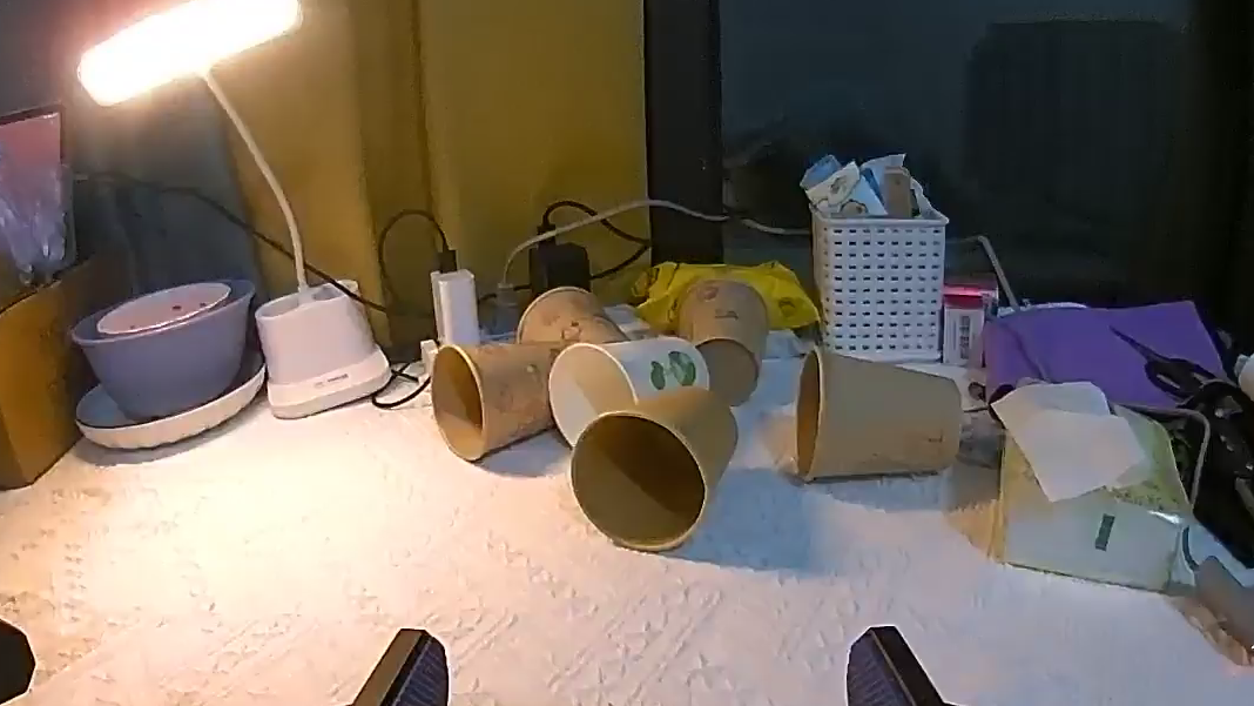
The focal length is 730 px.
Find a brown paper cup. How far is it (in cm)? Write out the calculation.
Location: (864, 416)
Endpoints: (878, 363), (878, 473)
Span in the image = 473 - 363 = 110 px
True span ≈ 5.9 cm
Distance = focal length · true span / span in the image = 730 · 5.9 / 110 = 39.2 cm
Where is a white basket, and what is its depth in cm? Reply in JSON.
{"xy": [877, 268], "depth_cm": 51.8}
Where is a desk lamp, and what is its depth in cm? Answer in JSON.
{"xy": [322, 353], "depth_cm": 54.6}
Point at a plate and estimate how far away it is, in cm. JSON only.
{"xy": [101, 422], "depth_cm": 46.1}
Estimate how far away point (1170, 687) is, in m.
0.228
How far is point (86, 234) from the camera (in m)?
0.510
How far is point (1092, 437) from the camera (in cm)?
29.2
